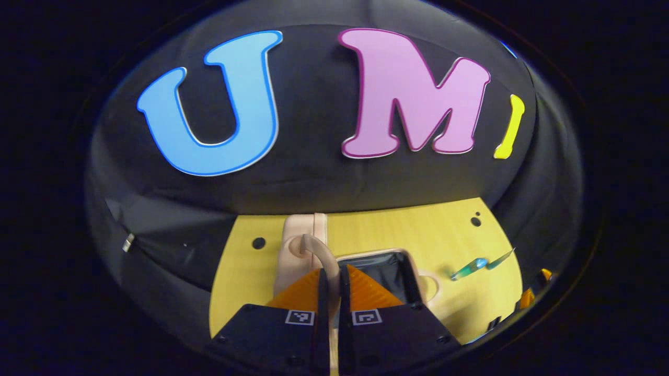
Does pixel 209,150 or pixel 298,68 sit farther from the camera? Pixel 209,150
Checking: how far is pixel 243,239 from my camera right now? About 21.6 inches
How far is pixel 292,151 from me, looking through this camera? About 12.6 inches
